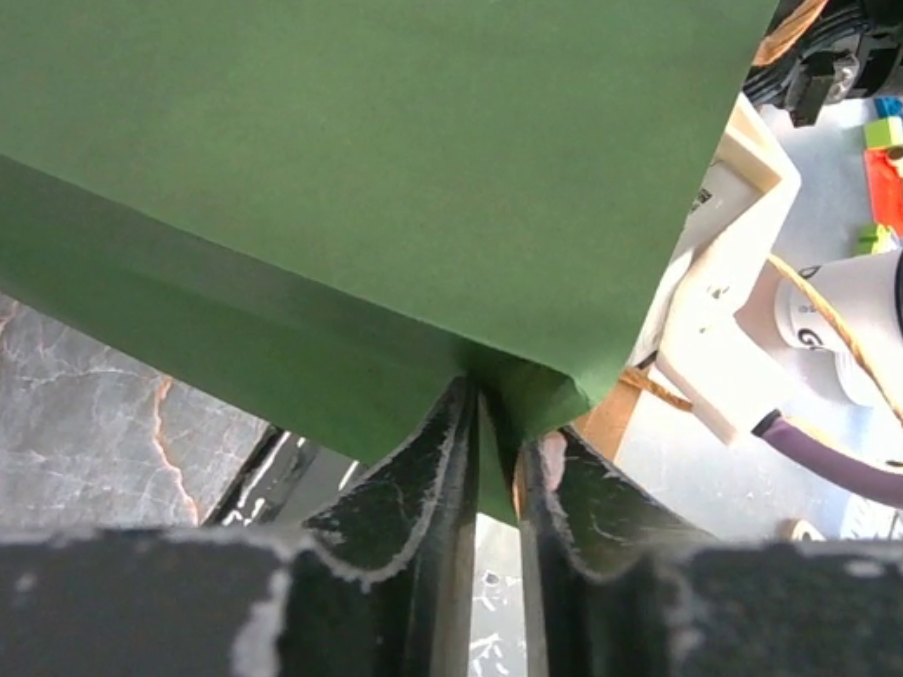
Is the green bag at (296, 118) on the left or right of the gripper as seen in the photo?
Left.
What's the distance to the green bag from the camera position, in centimeters?
Roughly 12.7cm.
